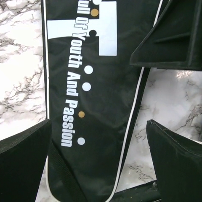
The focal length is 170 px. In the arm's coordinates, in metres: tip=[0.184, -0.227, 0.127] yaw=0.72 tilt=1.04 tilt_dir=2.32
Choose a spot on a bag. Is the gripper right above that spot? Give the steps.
Bag: pixel (92, 105)
Going straight down, the gripper lands at: (104, 125)
Error right in the image ≈ -0.016 m
Error up in the image ≈ 0.029 m
Image right, in the arm's axes = (cos(yaw), sin(yaw)) = (cos(0.72), sin(0.72)) = (0.752, 0.659)
Image up, in the arm's axes = (-sin(yaw), cos(yaw)) = (-0.659, 0.752)
Move = error right × image right + error up × image up = -0.016 × (0.752, 0.659) + 0.029 × (-0.659, 0.752) = (-0.031, 0.011) m
Target = tip + move = (0.184, -0.227) + (-0.031, 0.011) = (0.153, -0.216) m
Length of the move = √((-0.031)² + 0.011²) = 0.033 m
Lined up (within 0.02 m)? 0.033 ≥ 0.02, so no
